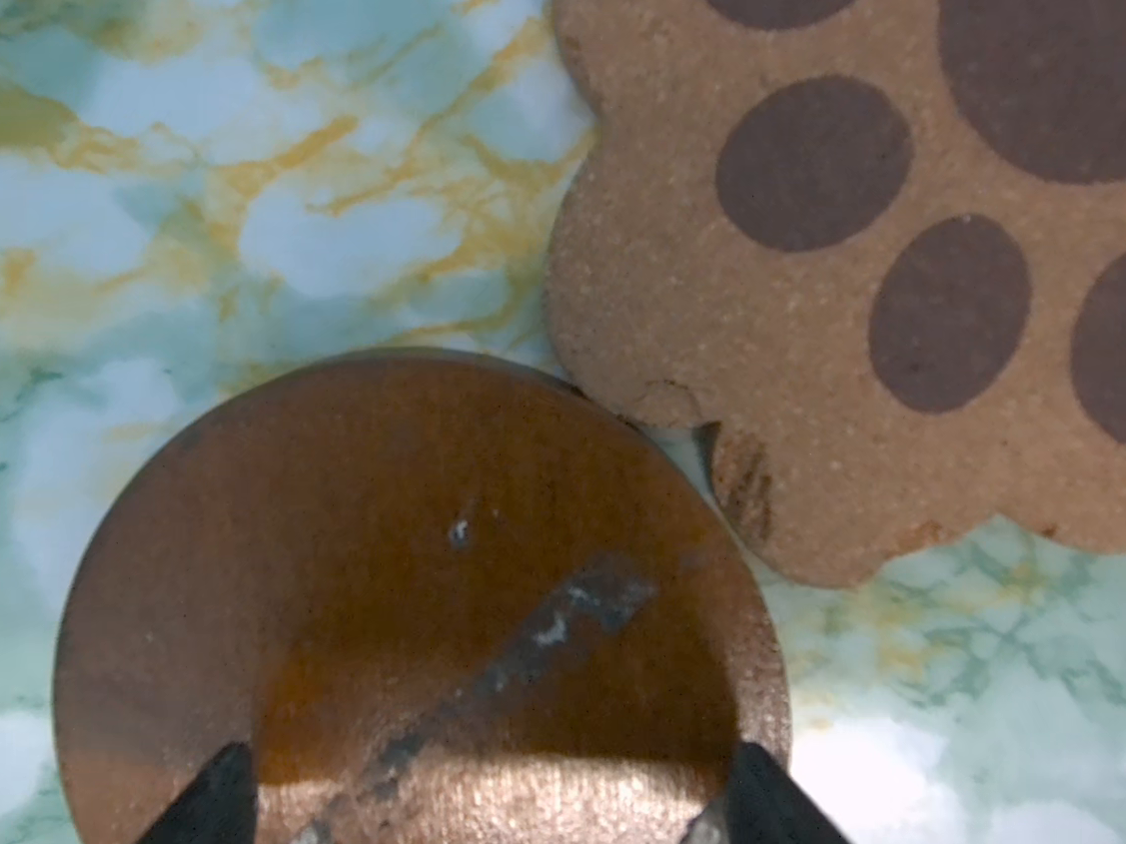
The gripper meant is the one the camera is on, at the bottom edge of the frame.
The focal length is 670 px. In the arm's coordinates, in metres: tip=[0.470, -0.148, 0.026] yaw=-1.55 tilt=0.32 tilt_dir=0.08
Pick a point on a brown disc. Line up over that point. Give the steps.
Brown disc: pixel (419, 626)
Going straight down, the gripper lands at: (475, 765)
Gap right in the image ≈ -0.008 m
Gap up in the image ≈ 0.020 m
Image right, in the arm's axes = (cos(yaw), sin(yaw)) = (cos(-1.55), sin(-1.55)) = (0.021, -1.000)
Image up, in the arm's axes = (-sin(yaw), cos(yaw)) = (1.000, 0.021)
Move = gap right × image right + gap up × image up = -0.008 × (0.021, -1.000) + 0.020 × (1.000, 0.021) = (0.020, 0.008) m
New position = tip + move = (0.470, -0.148) + (0.020, 0.008) = (0.490, -0.140) m
Distance to move = √(0.020² + 0.008²) = 0.022 m
Lined up before the move (within 0.02 m)? 0.022 ≥ 0.02, so no
